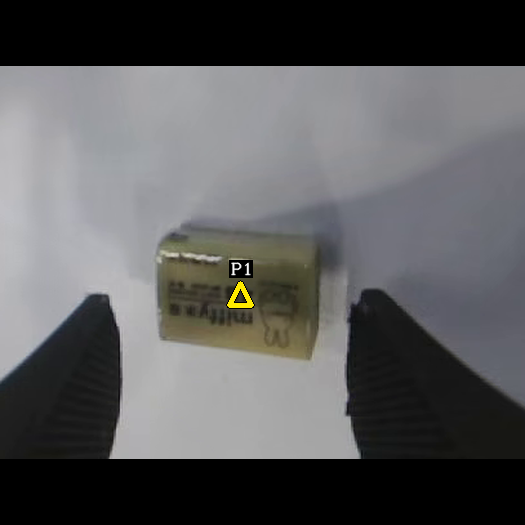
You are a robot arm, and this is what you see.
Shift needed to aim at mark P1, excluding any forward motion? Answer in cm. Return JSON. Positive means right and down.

{"right_cm": 0.2, "down_cm": -0.8}

